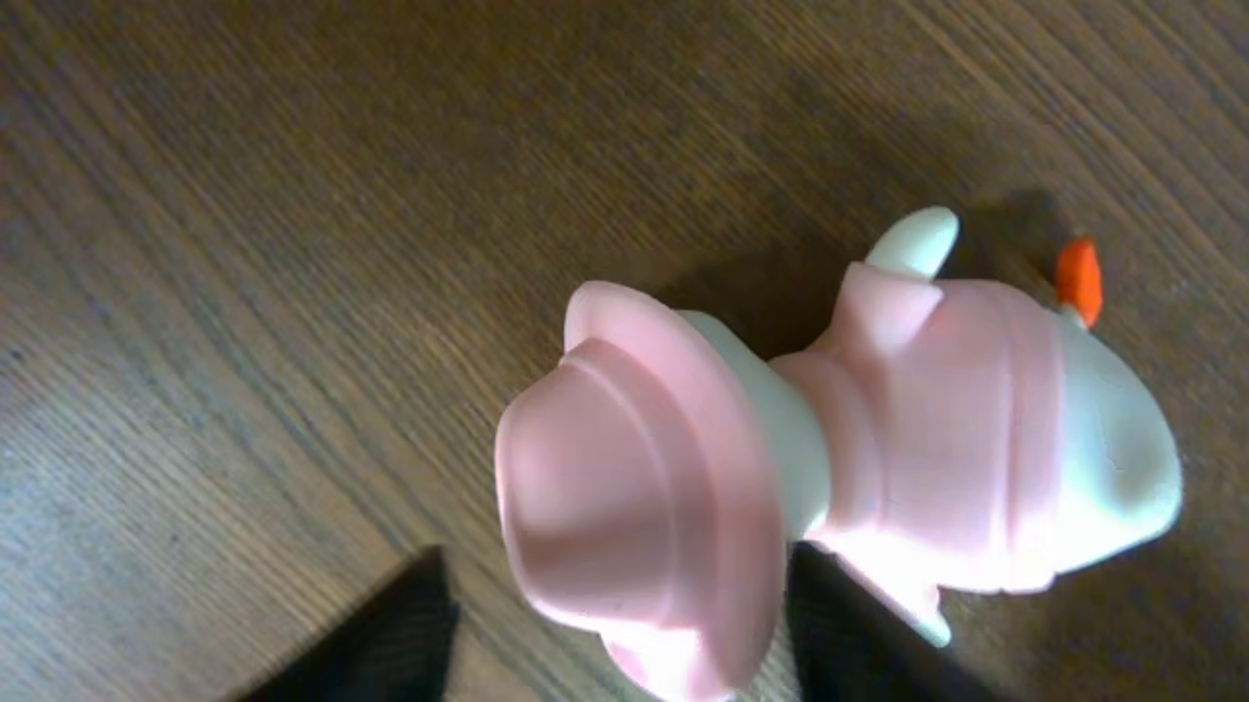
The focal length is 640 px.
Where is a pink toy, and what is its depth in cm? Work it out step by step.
Position in the image: (947, 445)
Edges: (501, 526), (1135, 375)
Size in the image = √((1135 − 501)² + (526 − 375)²) = 652 px
Real size ≈ 9.7 cm
Depth = focal length × real size ÷ size in the image = 640 × 9.7 ÷ 652 = 9.5 cm
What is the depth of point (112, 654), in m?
0.14
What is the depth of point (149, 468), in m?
0.14
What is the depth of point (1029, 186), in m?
0.14
